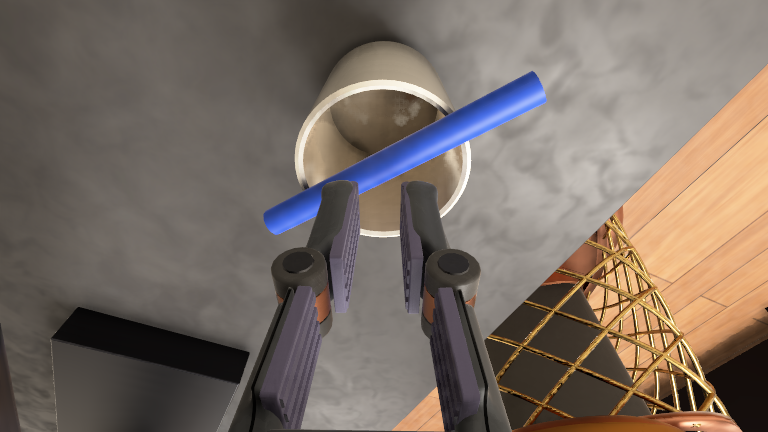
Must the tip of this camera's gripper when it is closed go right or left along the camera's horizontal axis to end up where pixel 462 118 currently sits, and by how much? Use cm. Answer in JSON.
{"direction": "right", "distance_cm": 3.5}

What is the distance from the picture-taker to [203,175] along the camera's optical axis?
296 millimetres

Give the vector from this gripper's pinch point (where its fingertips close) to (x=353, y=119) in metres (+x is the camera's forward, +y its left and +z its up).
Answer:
(0.126, 0.020, 0.073)

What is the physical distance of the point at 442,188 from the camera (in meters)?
0.208

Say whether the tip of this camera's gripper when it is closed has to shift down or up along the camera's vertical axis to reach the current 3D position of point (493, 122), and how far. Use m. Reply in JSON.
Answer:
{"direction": "up", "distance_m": 0.044}

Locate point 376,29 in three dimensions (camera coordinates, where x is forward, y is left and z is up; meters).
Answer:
(0.234, 0.005, 0.116)

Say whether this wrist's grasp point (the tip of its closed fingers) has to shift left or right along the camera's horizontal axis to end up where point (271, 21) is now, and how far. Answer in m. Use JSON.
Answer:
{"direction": "left", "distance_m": 0.068}

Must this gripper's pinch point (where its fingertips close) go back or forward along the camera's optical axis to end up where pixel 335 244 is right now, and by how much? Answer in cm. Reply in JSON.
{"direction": "back", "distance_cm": 2.6}

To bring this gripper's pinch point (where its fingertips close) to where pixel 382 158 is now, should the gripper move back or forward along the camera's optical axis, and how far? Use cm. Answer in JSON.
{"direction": "forward", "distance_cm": 3.2}

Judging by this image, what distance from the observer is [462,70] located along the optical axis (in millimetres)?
249

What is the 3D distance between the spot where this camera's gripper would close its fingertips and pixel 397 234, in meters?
0.071

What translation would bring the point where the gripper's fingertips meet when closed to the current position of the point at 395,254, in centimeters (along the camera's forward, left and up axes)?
(20.7, -1.2, -3.0)

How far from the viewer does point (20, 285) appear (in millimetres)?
370

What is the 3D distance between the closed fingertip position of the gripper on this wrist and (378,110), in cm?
14.5

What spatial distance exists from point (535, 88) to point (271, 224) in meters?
0.134

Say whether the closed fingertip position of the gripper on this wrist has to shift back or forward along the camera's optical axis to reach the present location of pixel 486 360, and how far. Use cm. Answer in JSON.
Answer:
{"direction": "back", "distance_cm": 4.9}

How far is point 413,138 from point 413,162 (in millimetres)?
10

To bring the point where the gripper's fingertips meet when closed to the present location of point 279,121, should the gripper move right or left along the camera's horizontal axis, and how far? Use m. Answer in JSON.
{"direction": "left", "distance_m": 0.073}

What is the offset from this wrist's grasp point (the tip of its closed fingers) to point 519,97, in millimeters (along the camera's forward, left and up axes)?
(14, -56, 52)
